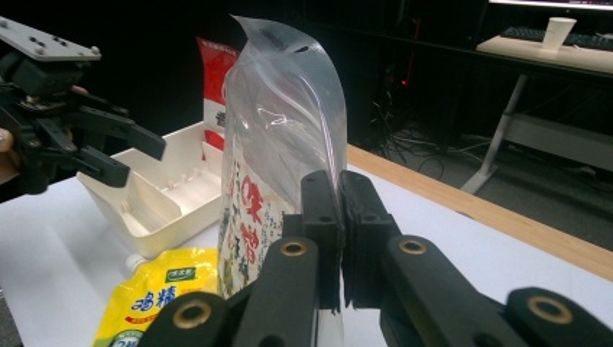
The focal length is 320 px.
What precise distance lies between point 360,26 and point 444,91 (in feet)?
2.10

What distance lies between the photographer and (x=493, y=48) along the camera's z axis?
1151 mm

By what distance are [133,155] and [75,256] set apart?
0.15 metres

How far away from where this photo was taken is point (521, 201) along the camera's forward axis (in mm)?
1603

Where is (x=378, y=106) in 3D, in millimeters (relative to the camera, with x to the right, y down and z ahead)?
(442, -412, 1925)

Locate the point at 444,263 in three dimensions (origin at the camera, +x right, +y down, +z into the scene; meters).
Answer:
(0.028, 0.018, 0.063)

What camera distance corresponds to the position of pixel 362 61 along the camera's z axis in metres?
1.69

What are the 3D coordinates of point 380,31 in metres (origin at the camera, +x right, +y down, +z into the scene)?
(0.382, -0.725, 1.594)

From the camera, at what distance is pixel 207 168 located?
56.1 centimetres

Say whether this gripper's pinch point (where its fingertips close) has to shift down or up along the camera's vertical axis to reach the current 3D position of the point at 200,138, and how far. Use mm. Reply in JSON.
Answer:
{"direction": "up", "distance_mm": 67}

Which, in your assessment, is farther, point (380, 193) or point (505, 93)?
point (505, 93)

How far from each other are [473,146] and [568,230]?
697 millimetres

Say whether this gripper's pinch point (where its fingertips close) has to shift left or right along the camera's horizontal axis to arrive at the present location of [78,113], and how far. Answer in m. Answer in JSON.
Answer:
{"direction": "left", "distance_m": 0.231}

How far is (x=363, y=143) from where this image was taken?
6.408ft

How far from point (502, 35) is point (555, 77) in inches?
17.48

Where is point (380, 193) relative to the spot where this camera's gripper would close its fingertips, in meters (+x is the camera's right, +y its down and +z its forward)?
(0.119, 0.027, 0.423)

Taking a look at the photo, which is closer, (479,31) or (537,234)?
(537,234)

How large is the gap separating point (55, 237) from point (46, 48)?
288 millimetres

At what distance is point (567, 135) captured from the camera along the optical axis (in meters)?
1.46

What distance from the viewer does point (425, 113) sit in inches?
80.76

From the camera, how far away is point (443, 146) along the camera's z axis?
1958 millimetres

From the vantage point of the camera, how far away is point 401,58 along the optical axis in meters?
2.04

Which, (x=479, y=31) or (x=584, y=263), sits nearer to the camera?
(x=584, y=263)

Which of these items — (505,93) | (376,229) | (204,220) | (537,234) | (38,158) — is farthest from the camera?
(505,93)

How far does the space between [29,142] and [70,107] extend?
6.4cm

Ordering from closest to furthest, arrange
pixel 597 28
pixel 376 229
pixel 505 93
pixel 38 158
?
pixel 376 229 < pixel 38 158 < pixel 597 28 < pixel 505 93

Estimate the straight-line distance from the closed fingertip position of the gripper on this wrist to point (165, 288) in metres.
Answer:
0.32
